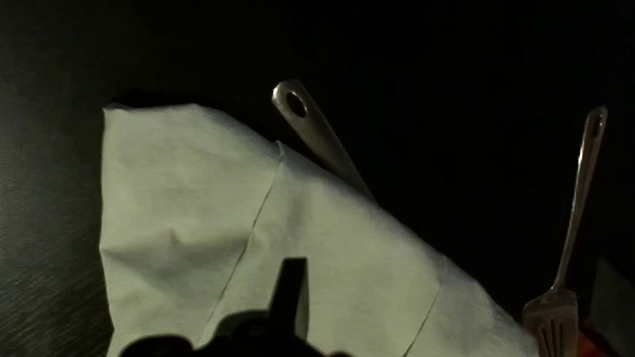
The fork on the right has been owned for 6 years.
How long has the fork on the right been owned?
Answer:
It has been owned for 6 years.
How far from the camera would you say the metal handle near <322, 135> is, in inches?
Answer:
Roughly 12.9 in.
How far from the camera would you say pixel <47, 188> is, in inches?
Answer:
The depth is 11.4 in.
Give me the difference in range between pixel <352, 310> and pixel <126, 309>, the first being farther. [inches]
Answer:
Just about 1.9 in.
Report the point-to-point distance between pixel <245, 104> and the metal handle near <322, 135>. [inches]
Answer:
Looks like 2.0 in.
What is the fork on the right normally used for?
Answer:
It is normally used for picking up and eating food.
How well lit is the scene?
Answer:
The scene is dimly lit, with much of the background nearly black.
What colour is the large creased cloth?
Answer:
The cloth is off-white.
